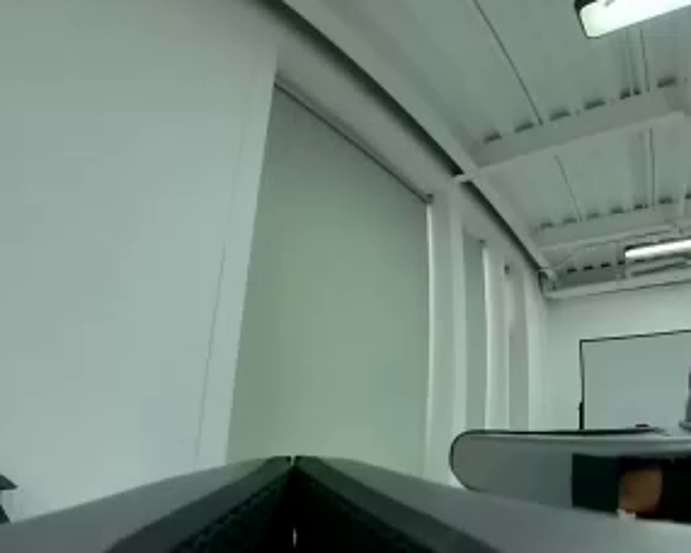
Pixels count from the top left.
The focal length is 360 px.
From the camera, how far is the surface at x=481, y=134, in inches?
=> Around 102.0in.
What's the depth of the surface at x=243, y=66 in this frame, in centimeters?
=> Close to 125.9cm.
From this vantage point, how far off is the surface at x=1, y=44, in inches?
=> It's roughly 23.5in from the lens.
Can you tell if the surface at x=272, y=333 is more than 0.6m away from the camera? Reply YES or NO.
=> YES.
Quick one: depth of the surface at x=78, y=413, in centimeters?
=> The depth is 66.4cm.
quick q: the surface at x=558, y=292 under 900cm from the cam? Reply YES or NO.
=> YES.
